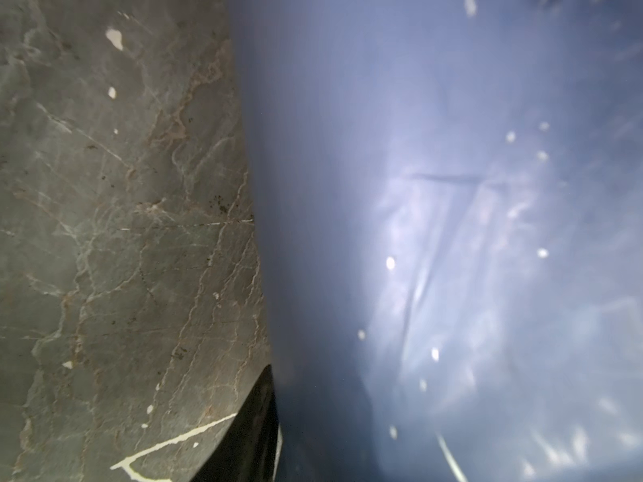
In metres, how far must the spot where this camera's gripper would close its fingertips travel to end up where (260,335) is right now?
0.034

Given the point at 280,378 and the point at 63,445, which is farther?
the point at 63,445

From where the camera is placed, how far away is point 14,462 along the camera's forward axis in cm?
10.6

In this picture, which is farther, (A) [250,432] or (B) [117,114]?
(B) [117,114]

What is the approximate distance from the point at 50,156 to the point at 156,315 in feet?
0.207

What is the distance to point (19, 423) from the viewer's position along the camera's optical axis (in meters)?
0.104

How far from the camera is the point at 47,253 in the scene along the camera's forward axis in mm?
95

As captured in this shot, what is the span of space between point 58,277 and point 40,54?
0.232ft

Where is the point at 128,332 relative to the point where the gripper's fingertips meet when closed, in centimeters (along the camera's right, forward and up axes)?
(-7.4, 0.9, 1.3)

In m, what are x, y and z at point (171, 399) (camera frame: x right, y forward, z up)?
(-0.063, 0.114, -0.062)

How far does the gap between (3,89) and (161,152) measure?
49 mm

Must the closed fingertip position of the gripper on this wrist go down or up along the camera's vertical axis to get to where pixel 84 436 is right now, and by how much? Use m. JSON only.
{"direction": "down", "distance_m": 0.026}

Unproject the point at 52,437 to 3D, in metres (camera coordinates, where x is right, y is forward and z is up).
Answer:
(-0.106, 0.108, -0.072)

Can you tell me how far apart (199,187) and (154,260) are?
31mm

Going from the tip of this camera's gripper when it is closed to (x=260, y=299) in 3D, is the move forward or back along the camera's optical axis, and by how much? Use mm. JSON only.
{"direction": "forward", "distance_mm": 18}

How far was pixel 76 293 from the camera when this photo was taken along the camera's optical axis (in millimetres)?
100

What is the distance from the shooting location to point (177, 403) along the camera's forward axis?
0.115m

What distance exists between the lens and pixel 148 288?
0.343 feet

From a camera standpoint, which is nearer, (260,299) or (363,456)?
(363,456)

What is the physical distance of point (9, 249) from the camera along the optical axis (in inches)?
3.66

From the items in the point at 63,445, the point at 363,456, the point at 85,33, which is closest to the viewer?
the point at 363,456

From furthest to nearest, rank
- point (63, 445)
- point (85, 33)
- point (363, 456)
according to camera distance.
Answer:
point (63, 445) → point (85, 33) → point (363, 456)

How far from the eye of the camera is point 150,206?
99 mm

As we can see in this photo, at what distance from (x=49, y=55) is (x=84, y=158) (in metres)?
0.031

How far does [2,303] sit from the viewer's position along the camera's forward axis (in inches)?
3.76

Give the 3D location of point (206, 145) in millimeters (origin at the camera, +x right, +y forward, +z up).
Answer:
(-43, 100, 34)
